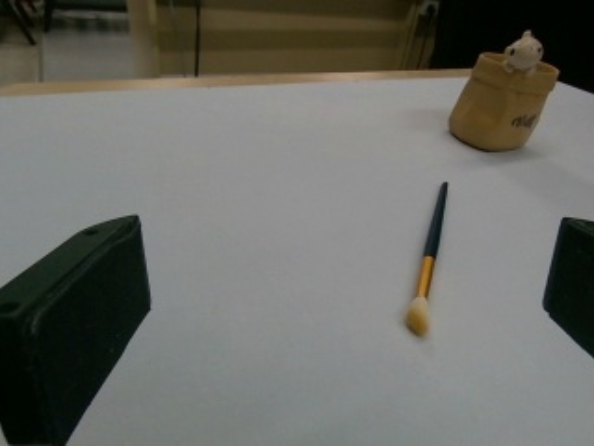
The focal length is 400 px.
depth reading for the point at (x=8, y=99): 34.9 centimetres.
depth to the point at (x=455, y=396): 16.6 centimetres.
depth offset the point at (x=472, y=164) relative to the point at (x=494, y=244): 9.8 centimetres.
the point at (x=383, y=311) distance to camera: 20.1 centimetres.
the point at (x=383, y=311) → the point at (x=167, y=251) length: 11.7 centimetres.
the point at (x=167, y=251) depth: 21.7 centimetres.
depth to the point at (x=433, y=214): 27.7 centimetres.
